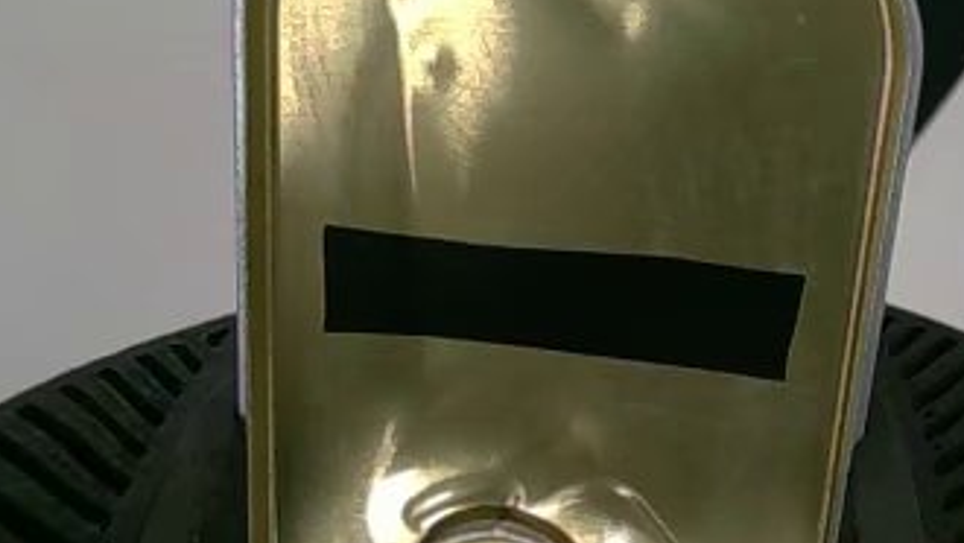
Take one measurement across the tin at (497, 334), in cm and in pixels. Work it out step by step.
Physical size ≈ 5.4 cm
Opposite edges: (239, 306), (872, 375)
Size in pixels = √((872 − 239)² + (375 − 306)²) = 637 px
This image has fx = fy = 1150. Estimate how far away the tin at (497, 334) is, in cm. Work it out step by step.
Distance from the camera = focal length × physical size ÷ size in pixels = 1150 × 5.4 ÷ 637 = 9.7 cm
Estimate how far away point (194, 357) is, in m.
0.109
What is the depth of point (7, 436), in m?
0.091
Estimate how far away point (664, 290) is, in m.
0.096
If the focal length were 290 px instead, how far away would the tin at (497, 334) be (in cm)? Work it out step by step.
Distance from the camera = focal length × physical size ÷ size in pixels = 290 × 5.4 ÷ 637 = 2.5 cm
